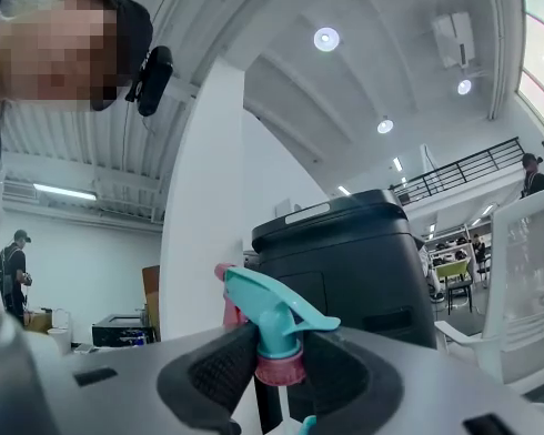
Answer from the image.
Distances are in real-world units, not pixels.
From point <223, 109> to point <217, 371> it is 0.96 m.
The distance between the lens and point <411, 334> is 0.25 m.
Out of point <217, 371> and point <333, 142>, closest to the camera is point <217, 371>.
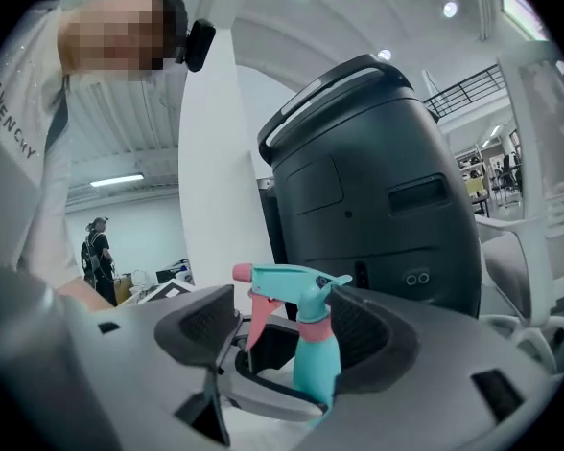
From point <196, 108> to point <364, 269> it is 0.71 m.
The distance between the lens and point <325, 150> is 0.32 m.
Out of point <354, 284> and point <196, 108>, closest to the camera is point <354, 284>.
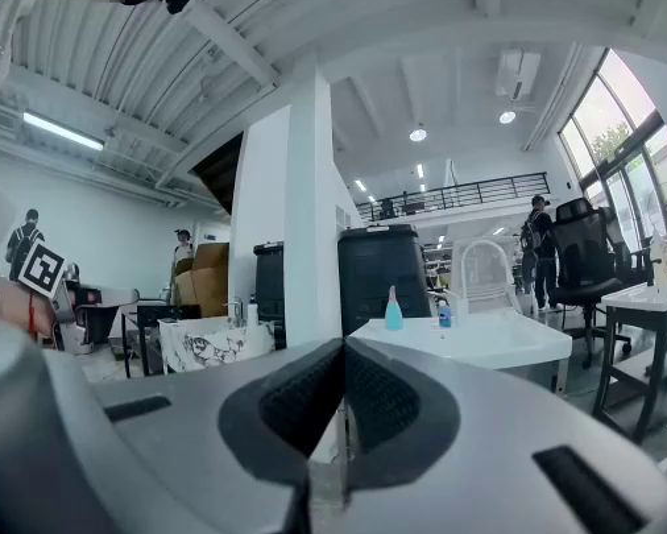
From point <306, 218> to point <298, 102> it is 0.89 m.
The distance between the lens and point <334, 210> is 1.17 m.
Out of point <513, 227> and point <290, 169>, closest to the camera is point <290, 169>.
